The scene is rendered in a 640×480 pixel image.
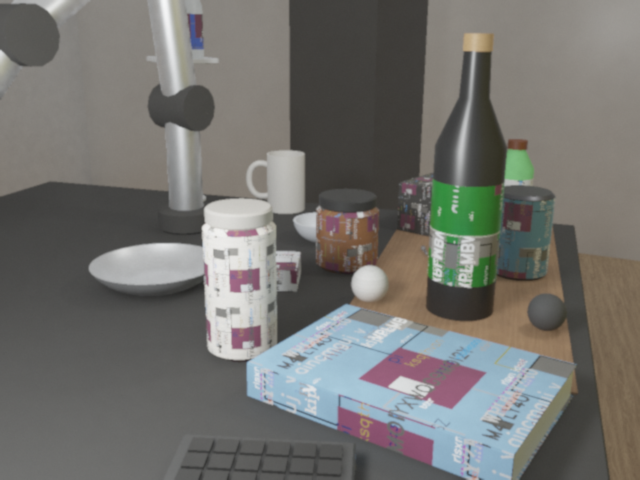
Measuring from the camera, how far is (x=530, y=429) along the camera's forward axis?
0.49 metres

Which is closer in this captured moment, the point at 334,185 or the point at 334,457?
the point at 334,457

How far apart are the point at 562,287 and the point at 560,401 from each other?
317mm

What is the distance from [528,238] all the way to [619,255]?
2.80 meters

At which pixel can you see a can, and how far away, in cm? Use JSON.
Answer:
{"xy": [525, 232], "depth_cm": 85.3}

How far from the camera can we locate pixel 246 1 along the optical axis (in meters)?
3.87

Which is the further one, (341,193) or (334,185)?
(334,185)

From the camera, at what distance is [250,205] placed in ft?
2.13

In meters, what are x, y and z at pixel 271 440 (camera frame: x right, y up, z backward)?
(-0.036, -0.149, -0.513)

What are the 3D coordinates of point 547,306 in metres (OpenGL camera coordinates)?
(0.235, -0.069, -0.712)

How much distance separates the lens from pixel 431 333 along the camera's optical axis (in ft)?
2.13

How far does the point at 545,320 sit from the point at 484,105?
230 mm

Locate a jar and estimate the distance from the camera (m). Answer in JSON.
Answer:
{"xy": [346, 230], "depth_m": 0.872}

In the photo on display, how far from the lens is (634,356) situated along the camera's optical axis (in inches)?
93.02

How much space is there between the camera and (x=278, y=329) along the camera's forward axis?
0.73m

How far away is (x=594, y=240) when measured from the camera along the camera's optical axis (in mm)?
3408

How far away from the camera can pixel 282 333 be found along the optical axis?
725 millimetres

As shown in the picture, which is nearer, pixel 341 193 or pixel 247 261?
pixel 247 261

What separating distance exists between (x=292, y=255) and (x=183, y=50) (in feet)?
1.16
